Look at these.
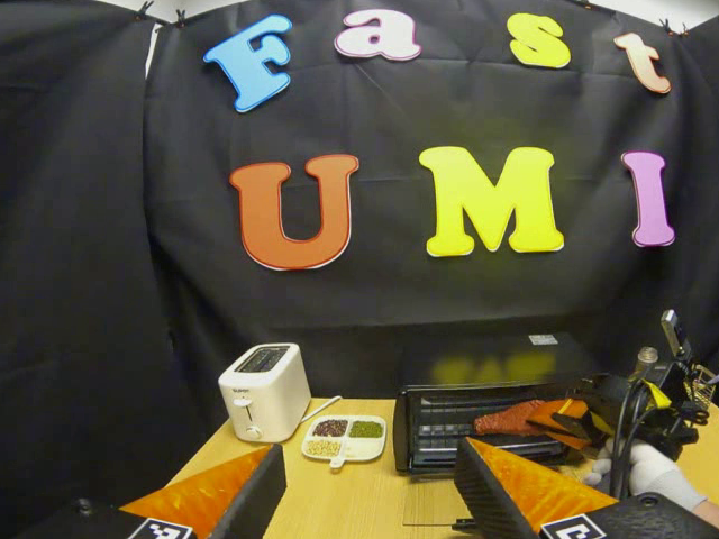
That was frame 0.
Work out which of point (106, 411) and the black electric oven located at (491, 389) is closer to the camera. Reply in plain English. Comparing how far point (106, 411) and the black electric oven located at (491, 389) are from the camera, the nearer is the black electric oven located at (491, 389).
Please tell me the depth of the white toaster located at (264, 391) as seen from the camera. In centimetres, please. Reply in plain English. The photo places the white toaster located at (264, 391) at a depth of 56.2 centimeters.
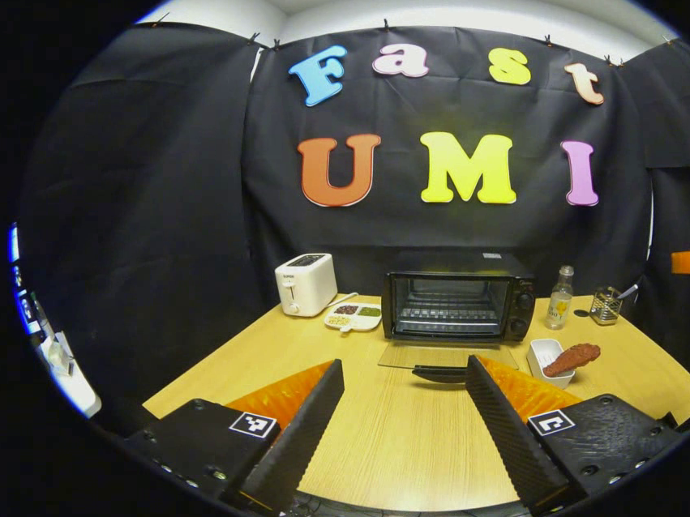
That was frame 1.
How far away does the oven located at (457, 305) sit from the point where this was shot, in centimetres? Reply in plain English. From the viewpoint of this photo, the oven located at (457, 305) is 58.6 centimeters away.
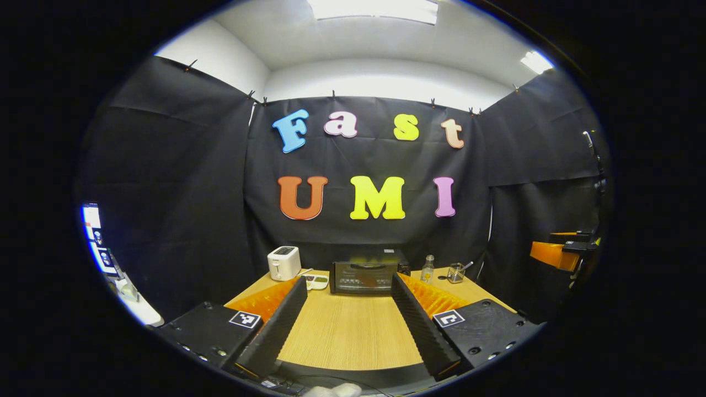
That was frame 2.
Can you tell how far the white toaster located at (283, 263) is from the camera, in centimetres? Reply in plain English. The camera depth at the white toaster located at (283, 263) is 72.8 centimeters.
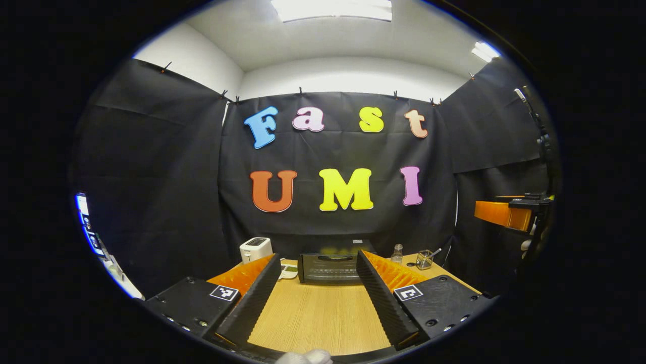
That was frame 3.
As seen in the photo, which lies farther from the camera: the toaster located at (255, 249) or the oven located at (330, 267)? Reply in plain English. Of the toaster located at (255, 249) and the oven located at (330, 267), the more distant from the viewpoint is the toaster.
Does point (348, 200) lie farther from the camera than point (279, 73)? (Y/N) N
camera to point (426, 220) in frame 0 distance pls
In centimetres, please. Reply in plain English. Seen from the camera, point (426, 220) in frame 0 lies at a depth of 77.8 centimeters.
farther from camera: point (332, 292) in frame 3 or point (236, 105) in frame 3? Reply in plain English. Depth comparison of point (332, 292) in frame 3 and point (236, 105) in frame 3: the farther is point (236, 105) in frame 3.
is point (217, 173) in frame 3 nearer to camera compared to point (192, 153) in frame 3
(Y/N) N
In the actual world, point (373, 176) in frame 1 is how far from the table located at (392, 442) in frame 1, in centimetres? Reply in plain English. The distance separating point (373, 176) in frame 1 and the table located at (392, 442) in frame 1 is roughly 82.2 centimeters.
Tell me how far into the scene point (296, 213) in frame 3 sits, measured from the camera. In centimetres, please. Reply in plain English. The camera depth at point (296, 213) in frame 3 is 94.0 centimeters.
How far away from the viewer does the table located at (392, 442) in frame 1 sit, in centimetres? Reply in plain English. The depth of the table located at (392, 442) in frame 1 is 27.3 centimeters.
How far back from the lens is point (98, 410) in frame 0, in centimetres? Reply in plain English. Point (98, 410) in frame 0 has a depth from the camera of 57.6 centimeters.
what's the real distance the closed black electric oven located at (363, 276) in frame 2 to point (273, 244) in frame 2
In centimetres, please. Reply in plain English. Point (273, 244) in frame 2 lies at a distance from the closed black electric oven located at (363, 276) in frame 2 of about 63.4 centimeters.
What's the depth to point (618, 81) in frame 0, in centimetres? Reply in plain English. Point (618, 81) in frame 0 lies at roughly 65.2 centimeters from the camera.
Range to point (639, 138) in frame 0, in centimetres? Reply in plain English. The z-distance from the camera to point (639, 138) in frame 0 is 67.0 centimeters.
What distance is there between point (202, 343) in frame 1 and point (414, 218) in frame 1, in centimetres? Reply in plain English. Measured in 3D, the distance from point (202, 343) in frame 1 to point (414, 218) in frame 1 is 90.2 centimeters.
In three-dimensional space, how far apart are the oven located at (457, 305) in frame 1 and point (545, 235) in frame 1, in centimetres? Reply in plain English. Straight-line distance, the oven located at (457, 305) in frame 1 to point (545, 235) in frame 1: 46.5 centimeters.
